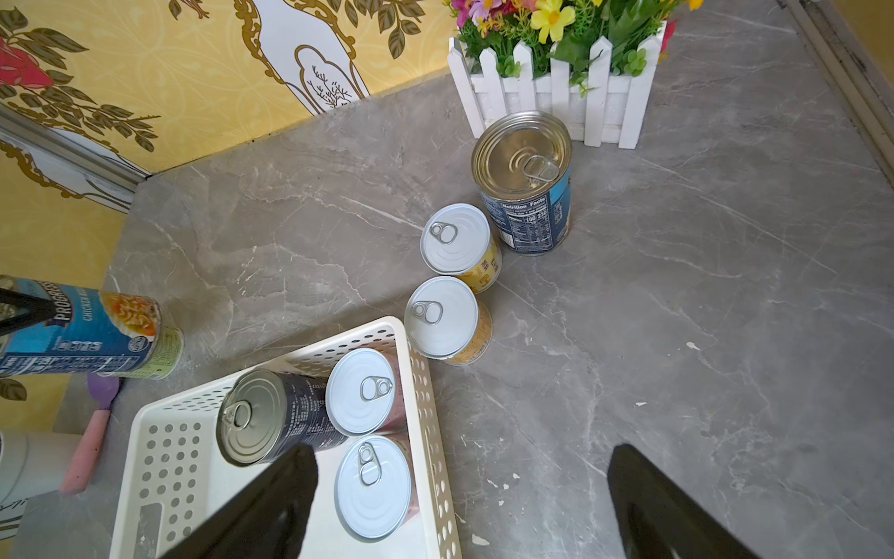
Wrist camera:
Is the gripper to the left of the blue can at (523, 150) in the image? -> yep
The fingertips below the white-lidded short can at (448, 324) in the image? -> Yep.
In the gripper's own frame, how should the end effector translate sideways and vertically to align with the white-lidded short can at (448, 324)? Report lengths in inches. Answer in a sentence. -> The gripper should go 0.3 inches to the left and 3.1 inches down.
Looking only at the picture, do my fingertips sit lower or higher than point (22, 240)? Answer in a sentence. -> In the picture, the fingertips appear lower than point (22, 240).
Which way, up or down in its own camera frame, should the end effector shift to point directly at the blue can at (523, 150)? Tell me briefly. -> Go up to aim at the blue can at (523, 150).
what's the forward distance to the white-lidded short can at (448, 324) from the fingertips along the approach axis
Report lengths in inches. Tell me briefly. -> Something like 7.4 inches.
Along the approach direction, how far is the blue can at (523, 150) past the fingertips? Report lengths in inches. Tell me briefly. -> About 9.2 inches, forward only.
